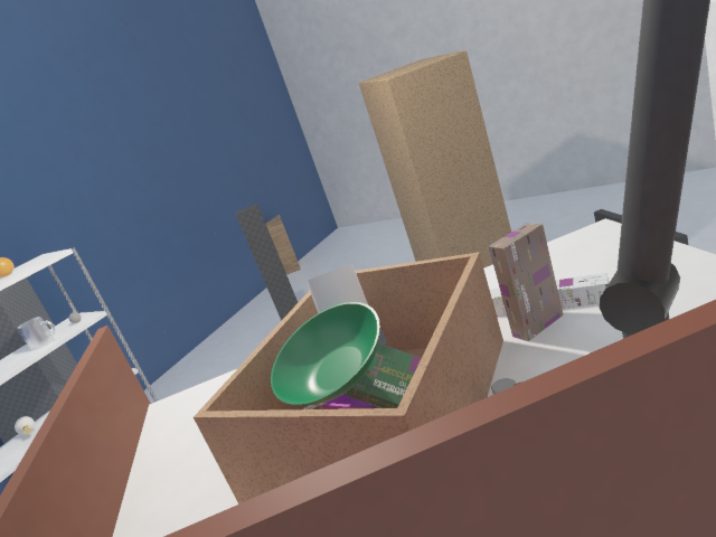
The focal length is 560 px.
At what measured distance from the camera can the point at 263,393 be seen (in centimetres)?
83.3

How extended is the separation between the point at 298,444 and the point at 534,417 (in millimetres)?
418

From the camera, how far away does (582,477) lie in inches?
12.83

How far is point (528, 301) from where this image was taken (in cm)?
92.2

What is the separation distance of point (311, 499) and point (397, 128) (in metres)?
1.704

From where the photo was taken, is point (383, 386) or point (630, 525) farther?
point (383, 386)

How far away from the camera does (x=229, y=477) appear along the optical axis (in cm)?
75.2

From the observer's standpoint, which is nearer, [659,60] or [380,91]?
[659,60]

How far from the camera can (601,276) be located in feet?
3.200

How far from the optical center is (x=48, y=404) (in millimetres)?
2387

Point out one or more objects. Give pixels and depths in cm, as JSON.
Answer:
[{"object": "bowl", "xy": [327, 355], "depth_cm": 83.9}, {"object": "box", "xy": [526, 281], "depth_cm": 91.3}]

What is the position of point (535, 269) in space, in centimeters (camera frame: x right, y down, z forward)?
(29.1, 0.1, 92.0)

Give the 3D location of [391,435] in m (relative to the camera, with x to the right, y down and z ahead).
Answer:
(0.035, 0.180, 0.601)

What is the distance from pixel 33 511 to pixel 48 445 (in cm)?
10.5

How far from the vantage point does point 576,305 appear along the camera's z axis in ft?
3.231

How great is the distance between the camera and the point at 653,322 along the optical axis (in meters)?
0.679

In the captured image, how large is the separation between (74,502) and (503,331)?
2.348 ft

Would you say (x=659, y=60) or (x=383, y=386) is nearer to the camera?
(x=659, y=60)
